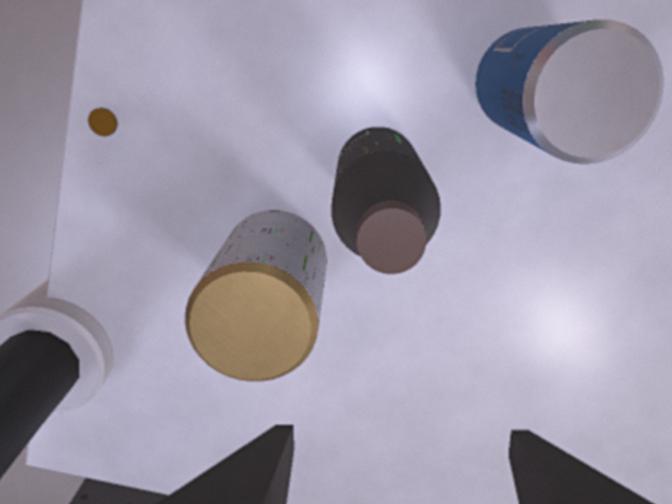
Report the depth value at the can near 259,299. Give it in millimeters. No need to be exact. Tell me briefly.
Depth: 310mm.
Which is closer to where the photo was taken from, the bottle near 384,196 or the coin near 103,122? Answer in a sentence.
I'd say the bottle.
How far apart are the coin near 103,122 and the can near 259,299 in real space, point to point? Give it in millimeters. No need to be exact. Tell me briefly.
Around 178mm.
